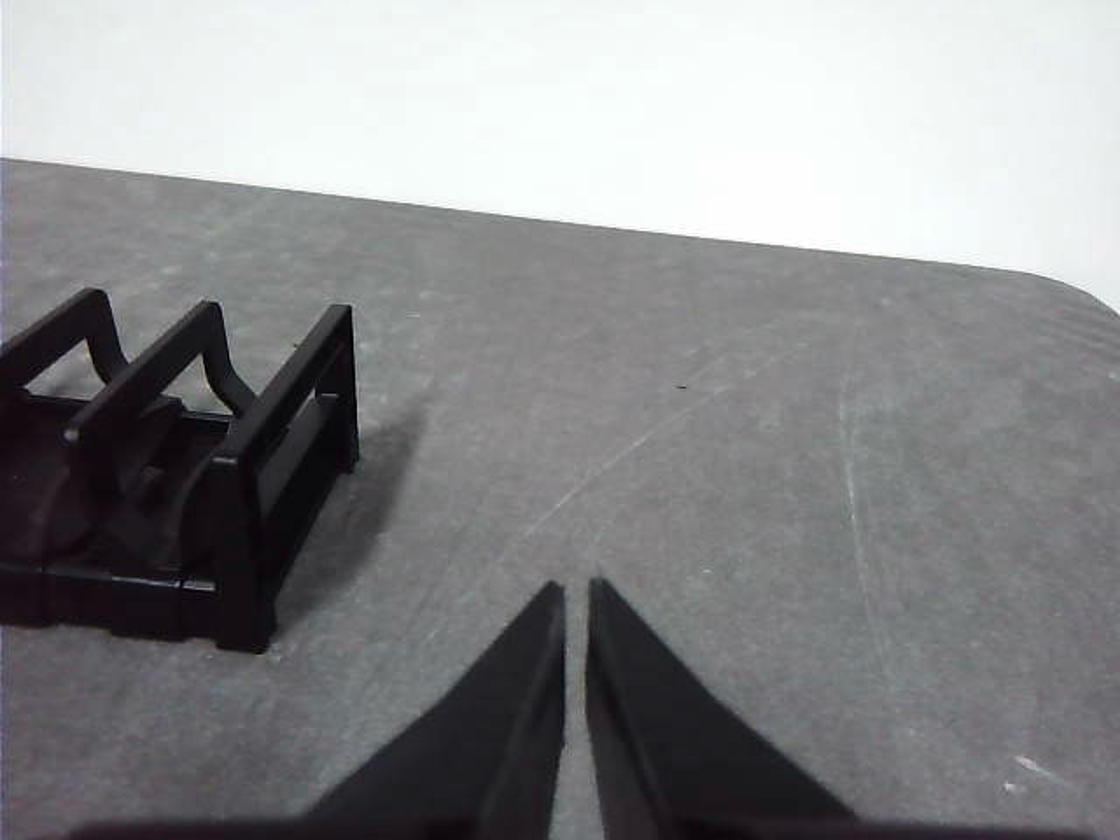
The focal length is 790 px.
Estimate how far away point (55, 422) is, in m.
0.330
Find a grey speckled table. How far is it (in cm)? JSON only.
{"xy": [734, 454], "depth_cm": 40.7}
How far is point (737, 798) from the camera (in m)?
0.068
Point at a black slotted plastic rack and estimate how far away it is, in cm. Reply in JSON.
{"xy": [168, 475], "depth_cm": 32.8}
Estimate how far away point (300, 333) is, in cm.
47.2
